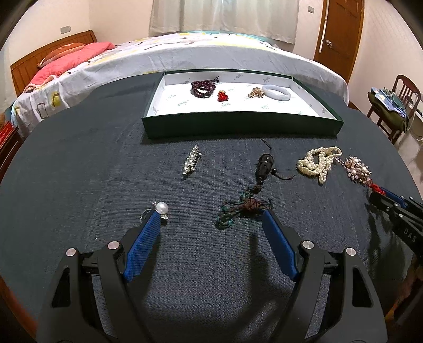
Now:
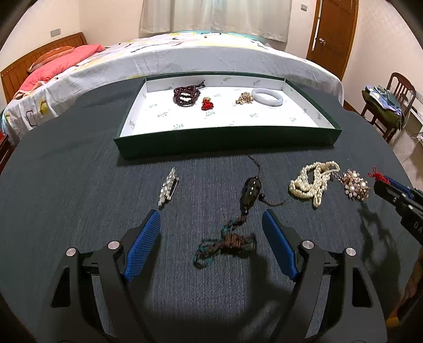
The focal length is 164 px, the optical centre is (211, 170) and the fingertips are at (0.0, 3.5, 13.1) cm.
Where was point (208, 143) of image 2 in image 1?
[226, 126]
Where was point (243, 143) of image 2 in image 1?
[256, 129]
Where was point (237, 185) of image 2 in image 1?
[252, 161]
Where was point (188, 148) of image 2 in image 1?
[208, 129]
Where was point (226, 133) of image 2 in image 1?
[242, 118]
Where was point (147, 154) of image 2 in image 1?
[171, 134]
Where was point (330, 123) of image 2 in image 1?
[333, 116]
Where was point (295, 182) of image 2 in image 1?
[302, 161]
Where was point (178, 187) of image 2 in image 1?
[200, 161]
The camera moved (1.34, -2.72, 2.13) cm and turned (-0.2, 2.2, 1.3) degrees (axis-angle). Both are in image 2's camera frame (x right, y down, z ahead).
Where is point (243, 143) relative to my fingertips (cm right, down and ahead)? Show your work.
Same point in image 1: (256, 129)
Lens distortion: too large to triangulate
Depth: about 19.0 cm
Right of the camera = (x - centre x) * depth / focal length = (243 - 211) * 19.0 / 164 = 3.7 cm
Down from the camera = (y - centre y) * depth / focal length = (143 - 170) * 19.0 / 164 = -3.1 cm
From the fingertips = (right, down, depth) - fingertips = (3.7, -3.1, 19.0) - (0.0, 3.5, 13.1) = (3.7, -6.6, 5.9) cm
Would closing now pinch that exact spot? no
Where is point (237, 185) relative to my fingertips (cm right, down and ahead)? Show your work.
Same point in image 1: (252, 161)
Lens distortion: too large to triangulate
Depth: about 16.5 cm
Right of the camera = (x - centre x) * depth / focal length = (237 - 211) * 16.5 / 164 = 2.6 cm
Down from the camera = (y - centre y) * depth / focal length = (185 - 170) * 16.5 / 164 = 1.5 cm
From the fingertips = (right, down, depth) - fingertips = (2.6, 1.5, 16.5) - (0.0, 3.5, 13.1) = (2.6, -2.0, 3.4) cm
Would closing now pinch that exact spot? no
